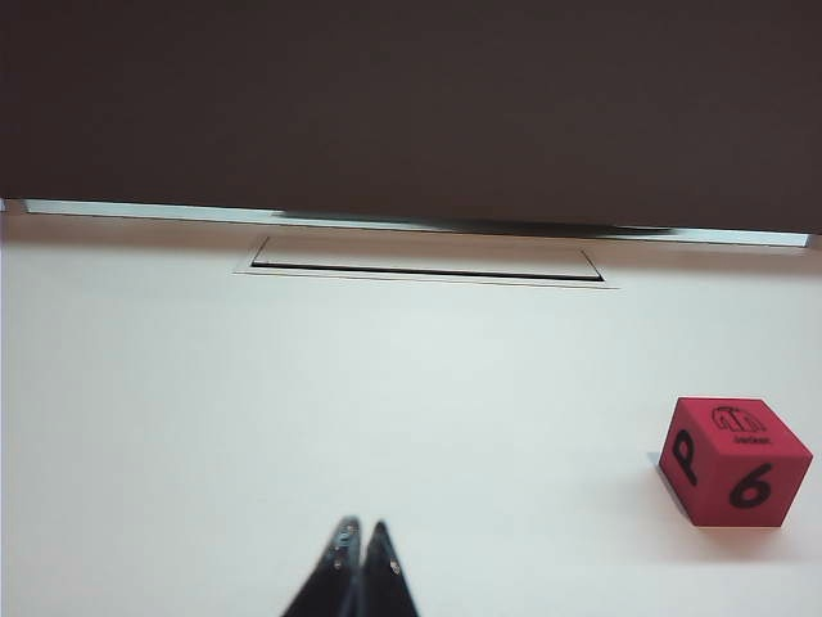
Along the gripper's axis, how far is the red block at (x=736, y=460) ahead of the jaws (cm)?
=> About 16.4 centimeters along the axis.
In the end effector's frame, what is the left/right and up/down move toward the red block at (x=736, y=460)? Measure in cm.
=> Move 17.0 centimeters right and 13.5 centimeters down.
